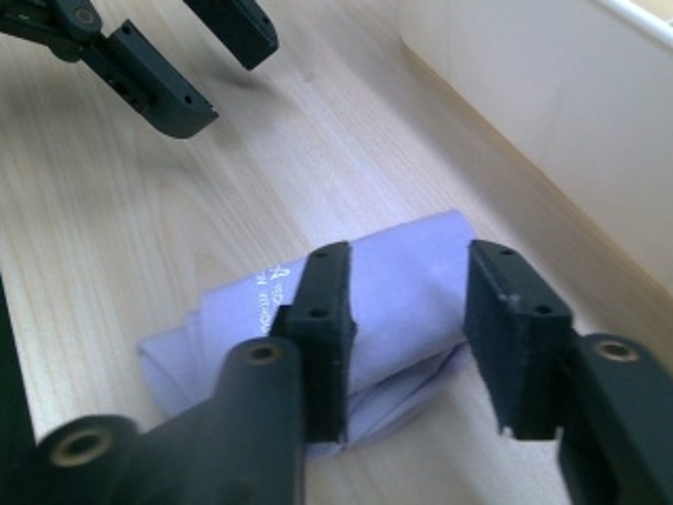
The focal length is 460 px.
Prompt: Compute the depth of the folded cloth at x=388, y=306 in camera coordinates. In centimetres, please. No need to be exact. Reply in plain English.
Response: Measured from the camera, the folded cloth at x=388, y=306 is 13 cm away.

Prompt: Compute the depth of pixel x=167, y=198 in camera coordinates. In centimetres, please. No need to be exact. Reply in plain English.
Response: Measured from the camera, pixel x=167, y=198 is 19 cm away.

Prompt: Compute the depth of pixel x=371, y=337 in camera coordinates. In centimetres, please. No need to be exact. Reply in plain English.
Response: Measured from the camera, pixel x=371, y=337 is 12 cm away.

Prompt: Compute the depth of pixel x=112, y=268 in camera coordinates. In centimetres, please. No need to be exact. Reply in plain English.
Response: Measured from the camera, pixel x=112, y=268 is 18 cm away.

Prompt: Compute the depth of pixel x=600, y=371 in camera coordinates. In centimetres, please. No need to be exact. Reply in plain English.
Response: Measured from the camera, pixel x=600, y=371 is 6 cm away.

